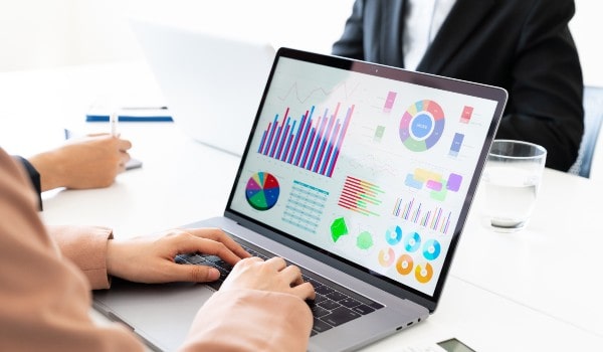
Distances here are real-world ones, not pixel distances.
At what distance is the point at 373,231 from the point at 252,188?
0.26 meters

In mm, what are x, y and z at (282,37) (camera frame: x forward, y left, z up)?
(3467, 90, 669)

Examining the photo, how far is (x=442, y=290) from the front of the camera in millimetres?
897

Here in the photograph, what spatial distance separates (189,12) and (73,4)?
760mm

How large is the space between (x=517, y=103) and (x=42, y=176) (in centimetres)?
117

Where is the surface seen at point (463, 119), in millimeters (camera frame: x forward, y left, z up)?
(939, -213, 74)

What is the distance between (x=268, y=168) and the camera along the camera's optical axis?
115 centimetres

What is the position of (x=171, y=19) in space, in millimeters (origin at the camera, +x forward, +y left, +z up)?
(3717, 675, 811)

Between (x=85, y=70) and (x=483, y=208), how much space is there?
1503 mm

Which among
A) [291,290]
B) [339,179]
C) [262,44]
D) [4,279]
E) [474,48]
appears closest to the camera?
[4,279]

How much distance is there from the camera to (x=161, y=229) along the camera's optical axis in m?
1.17

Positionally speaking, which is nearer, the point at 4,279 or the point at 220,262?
the point at 4,279

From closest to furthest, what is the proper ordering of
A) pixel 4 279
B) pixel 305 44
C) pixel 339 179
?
pixel 4 279 → pixel 339 179 → pixel 305 44

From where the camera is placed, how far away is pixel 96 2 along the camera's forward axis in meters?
3.92

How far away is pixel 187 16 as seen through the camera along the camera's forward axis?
145 inches

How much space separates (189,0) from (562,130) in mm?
2382

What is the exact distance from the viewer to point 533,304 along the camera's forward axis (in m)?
0.98

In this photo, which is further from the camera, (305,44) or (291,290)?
(305,44)

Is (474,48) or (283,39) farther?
(283,39)

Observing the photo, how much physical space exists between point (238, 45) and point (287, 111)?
0.96 feet

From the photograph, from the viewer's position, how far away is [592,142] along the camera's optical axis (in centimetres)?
182

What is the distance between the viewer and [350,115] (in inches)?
41.9

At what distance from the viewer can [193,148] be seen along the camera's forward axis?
1.63 m
